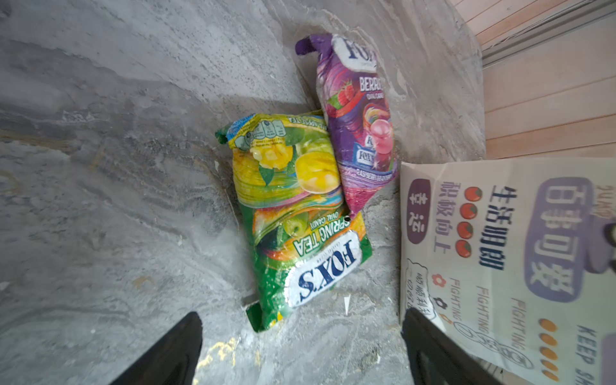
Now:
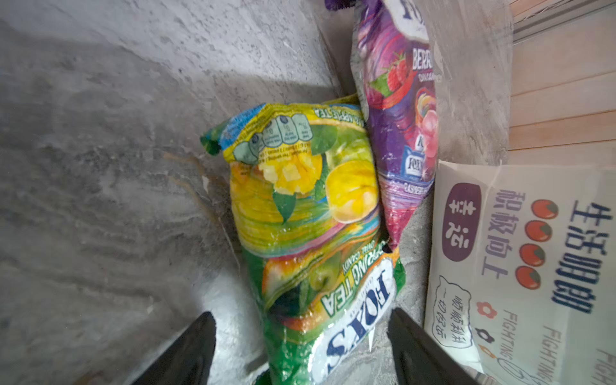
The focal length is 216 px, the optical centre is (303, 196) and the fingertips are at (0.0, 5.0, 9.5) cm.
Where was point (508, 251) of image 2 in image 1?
[449, 230]
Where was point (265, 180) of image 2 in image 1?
[254, 158]
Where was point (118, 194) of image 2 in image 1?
[165, 168]
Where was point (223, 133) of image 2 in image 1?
[228, 130]
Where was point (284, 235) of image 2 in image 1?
[266, 194]
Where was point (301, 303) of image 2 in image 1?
[278, 241]
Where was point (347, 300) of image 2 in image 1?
[314, 249]
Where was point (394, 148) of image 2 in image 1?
[346, 143]
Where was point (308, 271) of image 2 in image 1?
[283, 220]
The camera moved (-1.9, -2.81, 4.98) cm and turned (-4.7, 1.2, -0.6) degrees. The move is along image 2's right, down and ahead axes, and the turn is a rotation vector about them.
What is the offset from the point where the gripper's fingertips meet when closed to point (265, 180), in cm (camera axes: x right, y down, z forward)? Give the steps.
In image 1: (254, 158)
Lens distortion: small
With the camera's turn undone = (254, 158) rotated by (4.7, -1.2, 0.6) degrees = (249, 139)
Parallax in y = 139 - 180 = -41 px
Pixels from centre = 139 - 196 = -57 px
Depth = (focal length · move down - pixels from centre · move ahead) / parallax = (216 · (-2.81) - (-57) · 4.98) / (-41) = (-606.96 - (-283.86)) / (-41) = -323.1 / (-41) = 7.9 cm
Right of the camera = (x - centre x) · depth / focal length = (265 - 303) · 7.9 / 216 = -1.4 cm
Down from the camera = (y - centre y) · depth / focal length = (180 - 196) · 7.9 / 216 = -0.6 cm
Offset = (right, down, depth) - fingertips = (-1.4, -0.6, 7.9) - (0.0, 5.0, 9.5) = (-1.4, -5.6, -1.6) cm
Is that point where the fingertips would close? no
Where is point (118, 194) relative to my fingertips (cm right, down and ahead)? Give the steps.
In image 1: (165, 168)
Lens distortion: small
With the camera's turn undone = (165, 168) rotated by (4.7, -1.2, 0.6) degrees = (157, 148)
Parallax in y = 148 - 194 = -46 px
Pixels from centre = 148 - 196 = -48 px
Depth = (focal length · move down - pixels from centre · move ahead) / parallax = (216 · (-2.81) - (-48) · 4.98) / (-46) = (-606.96 - (-239.04)) / (-46) = -367.92 / (-46) = 8.0 cm
Right of the camera = (x - centre x) · depth / focal length = (118 - 303) · 8.0 / 216 = -6.9 cm
Down from the camera = (y - centre y) · depth / focal length = (194 - 196) · 8.0 / 216 = -0.1 cm
Offset = (right, down, depth) - fingertips = (-6.9, -0.1, 8.0) - (0.0, 5.0, 9.5) = (-6.9, -5.1, -1.5) cm
Is that point where the fingertips would close? no
